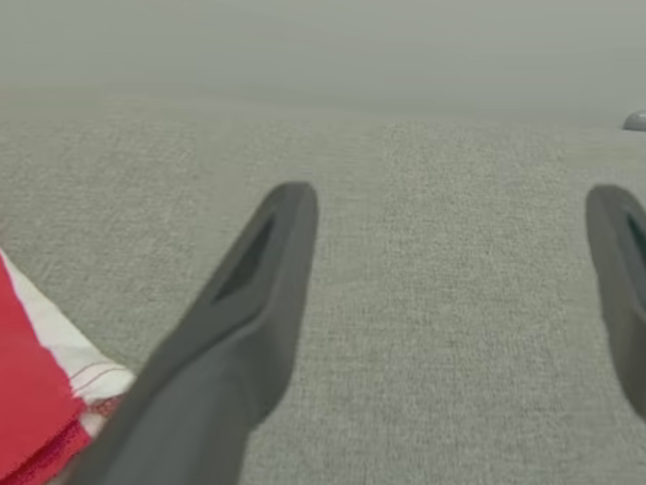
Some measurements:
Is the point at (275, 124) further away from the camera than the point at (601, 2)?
No.
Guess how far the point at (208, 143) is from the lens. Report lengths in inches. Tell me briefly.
It's roughly 14.9 in from the lens.
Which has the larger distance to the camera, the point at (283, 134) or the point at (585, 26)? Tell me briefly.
The more distant is the point at (585, 26).
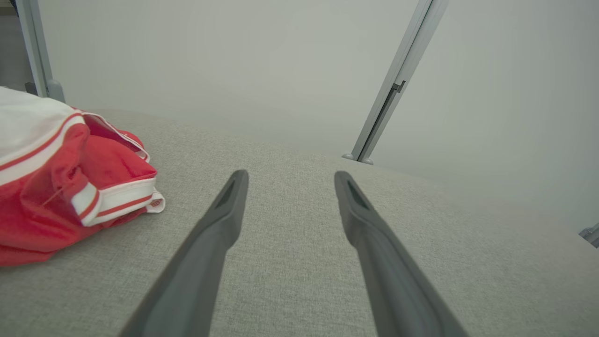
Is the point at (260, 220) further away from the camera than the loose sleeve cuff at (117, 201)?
Yes.
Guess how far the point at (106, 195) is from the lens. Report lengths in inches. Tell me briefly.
It's roughly 6.9 in from the lens.
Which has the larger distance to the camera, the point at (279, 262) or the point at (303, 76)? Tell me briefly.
The more distant is the point at (303, 76).
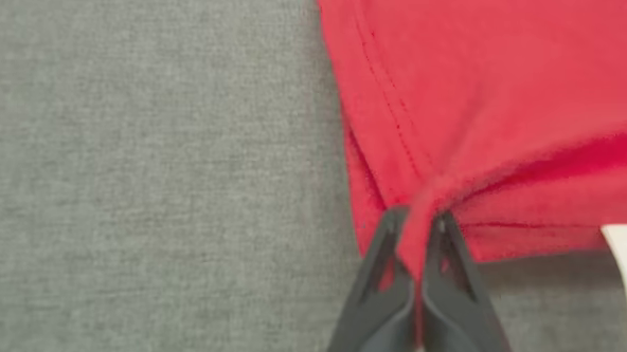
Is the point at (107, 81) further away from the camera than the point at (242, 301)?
Yes.
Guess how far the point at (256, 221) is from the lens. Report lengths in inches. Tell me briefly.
It's roughly 5.9 in from the lens.
